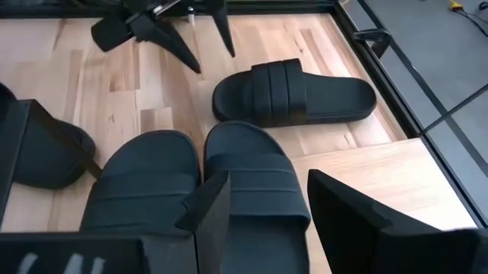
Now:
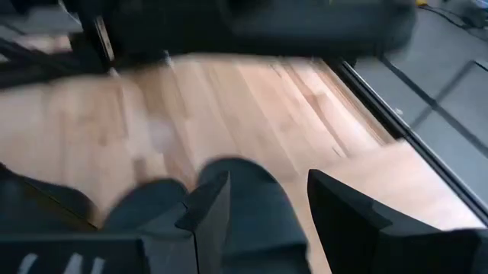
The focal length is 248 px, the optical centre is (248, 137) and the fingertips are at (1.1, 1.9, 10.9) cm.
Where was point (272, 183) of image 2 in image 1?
[280, 155]
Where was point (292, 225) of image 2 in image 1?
[296, 199]
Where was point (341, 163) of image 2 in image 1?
[351, 150]
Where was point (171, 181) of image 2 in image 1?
[177, 135]
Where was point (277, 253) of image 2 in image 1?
[277, 222]
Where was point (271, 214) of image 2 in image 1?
[278, 184]
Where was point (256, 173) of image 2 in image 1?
[266, 143]
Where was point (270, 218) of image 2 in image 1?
[276, 188]
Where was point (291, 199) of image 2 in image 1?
[298, 174]
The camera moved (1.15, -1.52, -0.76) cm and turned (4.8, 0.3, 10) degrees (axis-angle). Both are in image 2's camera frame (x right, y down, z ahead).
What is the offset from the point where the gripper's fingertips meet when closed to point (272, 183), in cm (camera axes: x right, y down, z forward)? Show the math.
Match in image 1: (280, 155)
Lens distortion: small
Corrected for the turn = (280, 155) rotated by (-4.8, -0.3, -10) degrees = (283, 170)
Disparity in y = 170 - 183 = -13 px
Pixels from centre = 170 - 137 = 33 px
Depth = (focal length * move down - pixels from centre * move ahead) / disparity = (248 * (-1.52) - 33 * (-0.76)) / (-13) = (-376.96 - (-25.08)) / (-13) = -351.88 / (-13) = 27.1 cm
Right of the camera = (x - centre x) * depth / focal length = (272 - 248) * 27.1 / 248 = 2.6 cm
Down from the camera = (y - centre y) * depth / focal length = (183 - 137) * 27.1 / 248 = 5.0 cm
From the fingertips = (right, down, depth) - fingertips = (2.6, 5.0, 27.1) - (1.1, 1.9, 10.9) = (1.5, 3.1, 16.2) cm
If I closed now, would that point be between the fingertips? no
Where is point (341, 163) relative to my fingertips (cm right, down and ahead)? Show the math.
Match in image 1: (351, 150)
Lens distortion: small
Corrected for the turn = (351, 150) rotated by (-4.8, -0.3, -10) degrees = (352, 153)
Disparity in x = 352 - 341 = 11 px
Pixels from centre = 352 - 248 = 104 px
Depth = (focal length * move right - pixels from centre * move ahead) / disparity = (248 * 1.15 - 104 * (-0.76)) / 11 = (285.2 - (-79.04)) / 11 = 364.24 / 11 = 33.1 cm
Right of the camera = (x - centre x) * depth / focal length = (341 - 248) * 33.1 / 248 = 12.4 cm
Down from the camera = (y - centre y) * depth / focal length = (163 - 137) * 33.1 / 248 = 3.5 cm
From the fingertips = (right, down, depth) - fingertips = (12.4, 3.5, 33.1) - (1.1, 1.9, 10.9) = (11.3, 1.6, 22.2) cm
If I closed now, would that point be between the fingertips? no
